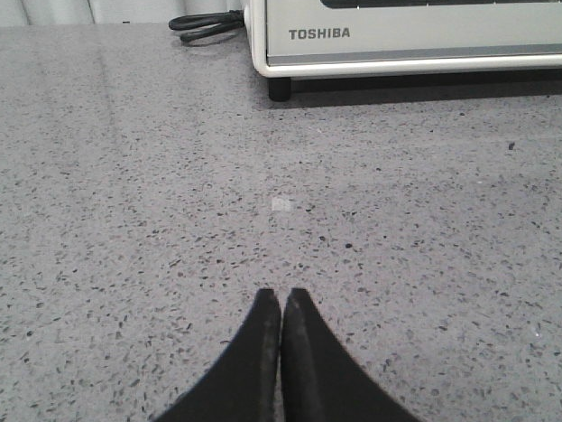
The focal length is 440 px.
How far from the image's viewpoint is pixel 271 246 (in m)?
0.205

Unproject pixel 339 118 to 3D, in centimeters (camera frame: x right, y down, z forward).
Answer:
(4.1, -6.4, 30.8)

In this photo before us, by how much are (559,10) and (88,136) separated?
0.329 metres

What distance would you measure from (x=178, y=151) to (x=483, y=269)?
7.31 inches

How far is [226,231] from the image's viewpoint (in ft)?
0.702

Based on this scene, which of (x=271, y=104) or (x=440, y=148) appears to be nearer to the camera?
(x=440, y=148)

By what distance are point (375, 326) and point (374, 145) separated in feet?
0.452

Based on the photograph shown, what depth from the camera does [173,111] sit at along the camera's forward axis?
328 millimetres

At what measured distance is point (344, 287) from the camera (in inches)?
7.19

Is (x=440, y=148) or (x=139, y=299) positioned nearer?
(x=139, y=299)

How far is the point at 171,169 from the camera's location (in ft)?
0.858

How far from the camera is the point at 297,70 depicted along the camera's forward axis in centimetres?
30.3

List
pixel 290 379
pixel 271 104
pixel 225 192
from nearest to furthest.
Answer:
pixel 290 379 < pixel 225 192 < pixel 271 104

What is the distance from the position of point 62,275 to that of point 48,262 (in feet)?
0.043

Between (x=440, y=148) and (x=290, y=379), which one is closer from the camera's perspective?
(x=290, y=379)

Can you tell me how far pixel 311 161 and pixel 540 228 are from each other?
4.80 inches

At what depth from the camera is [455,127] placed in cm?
28.8

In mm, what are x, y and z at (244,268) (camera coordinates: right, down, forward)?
(-16, 25, 194)

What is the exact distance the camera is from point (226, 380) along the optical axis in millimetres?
73

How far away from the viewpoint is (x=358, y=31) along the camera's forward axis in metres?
0.296

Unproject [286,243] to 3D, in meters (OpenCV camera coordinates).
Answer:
(0.003, 0.015, 0.206)

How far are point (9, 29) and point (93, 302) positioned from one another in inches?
20.13

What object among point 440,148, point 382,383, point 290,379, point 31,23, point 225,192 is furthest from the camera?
point 31,23
